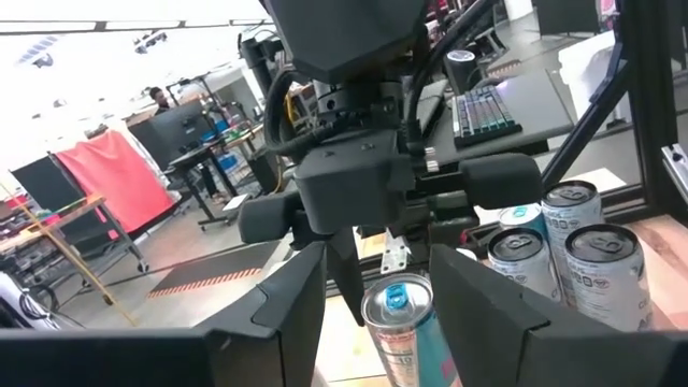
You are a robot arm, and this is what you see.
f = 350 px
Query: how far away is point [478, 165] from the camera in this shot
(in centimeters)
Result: 19.9 centimeters.
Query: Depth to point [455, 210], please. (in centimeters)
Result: 20.9 centimeters.
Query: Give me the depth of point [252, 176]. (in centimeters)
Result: 492.0 centimeters.
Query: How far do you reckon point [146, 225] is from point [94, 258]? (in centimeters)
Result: 84.6 centimeters.
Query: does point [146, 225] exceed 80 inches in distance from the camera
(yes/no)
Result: Yes.
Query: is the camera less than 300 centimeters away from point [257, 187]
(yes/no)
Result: No.
